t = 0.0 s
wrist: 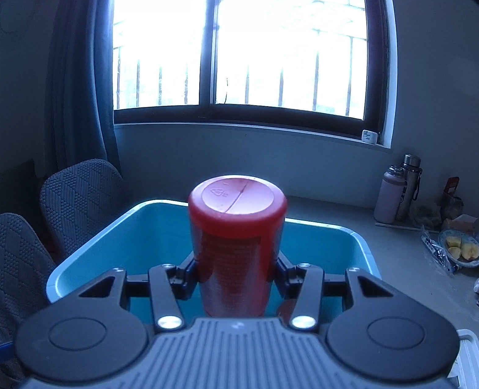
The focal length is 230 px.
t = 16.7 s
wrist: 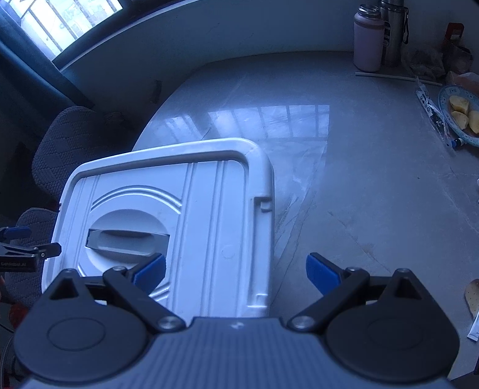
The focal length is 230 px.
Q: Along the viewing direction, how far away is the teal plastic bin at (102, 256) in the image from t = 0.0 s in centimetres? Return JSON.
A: {"value_cm": 21.9}
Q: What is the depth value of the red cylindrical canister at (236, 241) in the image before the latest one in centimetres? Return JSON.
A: {"value_cm": 8.6}
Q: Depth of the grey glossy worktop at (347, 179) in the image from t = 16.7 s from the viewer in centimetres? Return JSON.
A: {"value_cm": 33.1}
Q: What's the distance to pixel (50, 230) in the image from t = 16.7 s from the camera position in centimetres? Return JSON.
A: {"value_cm": 58.8}
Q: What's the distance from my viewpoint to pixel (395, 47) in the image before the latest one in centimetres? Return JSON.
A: {"value_cm": 55.1}
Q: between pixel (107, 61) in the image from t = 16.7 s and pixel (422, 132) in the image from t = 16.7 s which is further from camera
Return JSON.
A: {"value": "pixel (107, 61) in the image from t = 16.7 s"}
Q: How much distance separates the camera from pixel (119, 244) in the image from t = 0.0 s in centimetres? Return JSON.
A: {"value_cm": 25.3}
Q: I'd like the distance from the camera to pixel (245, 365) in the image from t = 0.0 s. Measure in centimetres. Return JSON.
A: {"value_cm": 3.9}
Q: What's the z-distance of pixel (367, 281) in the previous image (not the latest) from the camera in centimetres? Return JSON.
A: {"value_cm": 7.4}
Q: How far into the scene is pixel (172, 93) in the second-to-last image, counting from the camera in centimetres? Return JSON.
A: {"value_cm": 94.0}
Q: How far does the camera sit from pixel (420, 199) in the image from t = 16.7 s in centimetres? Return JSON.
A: {"value_cm": 27.5}
